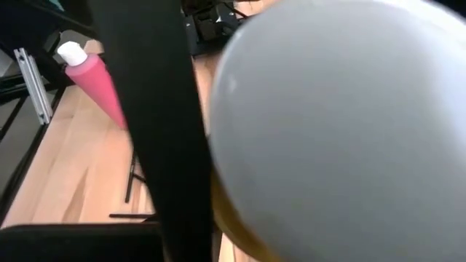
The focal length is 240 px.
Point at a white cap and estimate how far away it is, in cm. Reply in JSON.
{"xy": [70, 51], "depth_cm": 31.5}
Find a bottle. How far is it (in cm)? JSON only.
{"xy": [86, 71], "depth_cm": 32.6}
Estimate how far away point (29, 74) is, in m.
0.48
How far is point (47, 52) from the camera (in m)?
0.50
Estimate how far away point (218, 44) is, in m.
0.51
